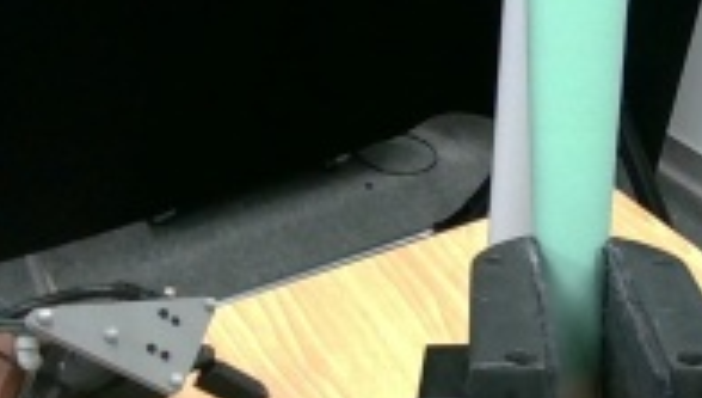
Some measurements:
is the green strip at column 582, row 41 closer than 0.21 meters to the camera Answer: yes
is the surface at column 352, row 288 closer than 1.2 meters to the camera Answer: yes
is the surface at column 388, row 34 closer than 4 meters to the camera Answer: yes
